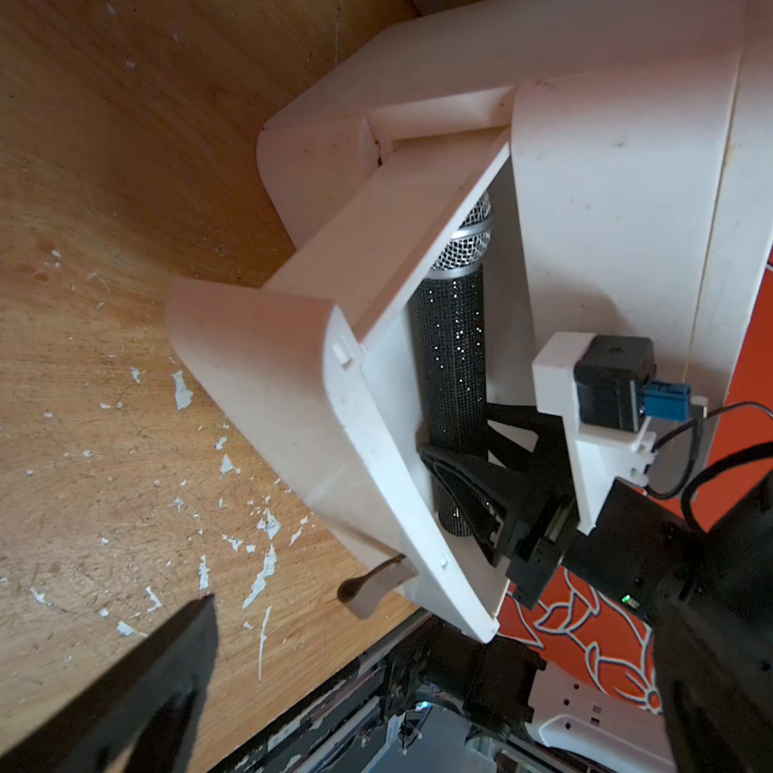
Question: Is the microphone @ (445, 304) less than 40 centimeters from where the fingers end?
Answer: Yes.

